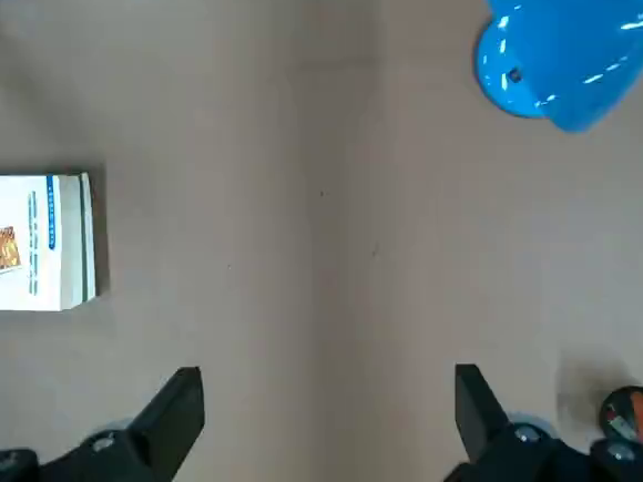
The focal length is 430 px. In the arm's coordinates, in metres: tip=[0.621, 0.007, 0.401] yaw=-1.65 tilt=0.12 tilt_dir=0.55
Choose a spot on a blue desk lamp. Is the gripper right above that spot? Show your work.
Blue desk lamp: pixel (577, 45)
Going straight down, the gripper lands at: (372, 255)
Offset right in the image ≈ 0.125 m
Offset up in the image ≈ 0.145 m
Image right, in the arm's axes = (cos(yaw), sin(yaw)) = (cos(-1.65), sin(-1.65)) = (-0.079, -0.997)
Image up, in the arm's axes = (-sin(yaw), cos(yaw)) = (0.997, -0.079)
Move = offset right × image right + offset up × image up = 0.125 × (-0.079, -0.997) + 0.145 × (0.997, -0.079) = (0.135, -0.136) m
Goal = tip + move = (0.621, 0.007) + (0.135, -0.136) = (0.756, -0.129) m
Length of the move = √(0.135² + (-0.136)²) = 0.192 m
Lined up (within 0.02 m)? 0.192 ≥ 0.02, so no
